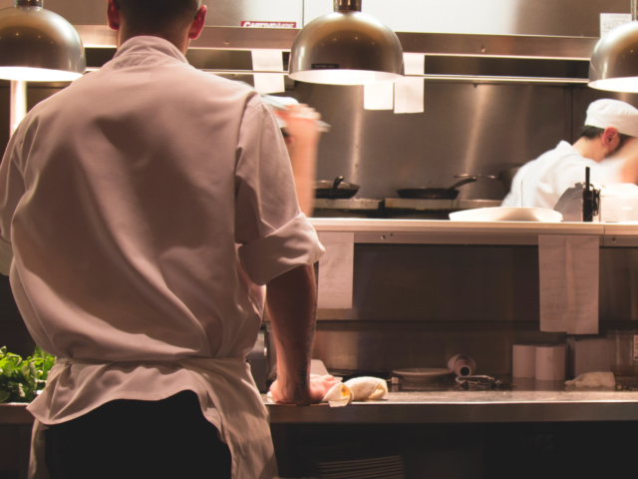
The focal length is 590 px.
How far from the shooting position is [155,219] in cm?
88

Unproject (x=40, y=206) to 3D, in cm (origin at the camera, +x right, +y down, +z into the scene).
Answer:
(-42, -5, 89)

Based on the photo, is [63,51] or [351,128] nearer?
[63,51]

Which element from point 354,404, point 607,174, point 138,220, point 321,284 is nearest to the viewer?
point 138,220

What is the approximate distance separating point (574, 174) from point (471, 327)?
148 cm

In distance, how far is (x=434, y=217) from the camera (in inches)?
143

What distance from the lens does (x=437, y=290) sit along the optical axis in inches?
88.6

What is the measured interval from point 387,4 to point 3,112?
2.14 metres

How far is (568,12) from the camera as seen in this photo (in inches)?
92.7

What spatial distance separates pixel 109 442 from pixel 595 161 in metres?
3.18

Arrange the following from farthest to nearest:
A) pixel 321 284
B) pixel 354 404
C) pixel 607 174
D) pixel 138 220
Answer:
pixel 607 174 > pixel 321 284 > pixel 354 404 > pixel 138 220

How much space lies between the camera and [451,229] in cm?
188

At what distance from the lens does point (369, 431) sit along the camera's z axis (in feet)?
6.31

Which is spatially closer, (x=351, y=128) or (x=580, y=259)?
(x=580, y=259)

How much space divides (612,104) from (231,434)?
3.09m

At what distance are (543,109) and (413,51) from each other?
1847 mm

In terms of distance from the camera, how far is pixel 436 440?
1963 millimetres

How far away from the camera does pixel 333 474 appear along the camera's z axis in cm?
165

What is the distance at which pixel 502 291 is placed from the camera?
2.26 metres

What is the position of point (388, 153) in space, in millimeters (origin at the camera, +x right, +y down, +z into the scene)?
(439, -547, 3766)

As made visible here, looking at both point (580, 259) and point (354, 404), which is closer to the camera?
point (354, 404)

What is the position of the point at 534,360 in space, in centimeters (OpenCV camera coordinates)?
(74, 41, 202)

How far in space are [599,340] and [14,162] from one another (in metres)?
1.82
